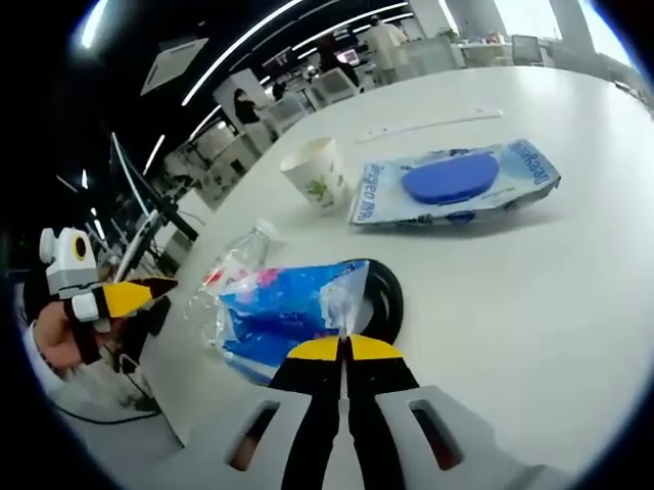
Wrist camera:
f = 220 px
- the cup at pixel (314, 167) width: 6.1 centimeters
- farthest of the blue tissue pack at pixel (486, 183) and the cup at pixel (314, 167): the cup
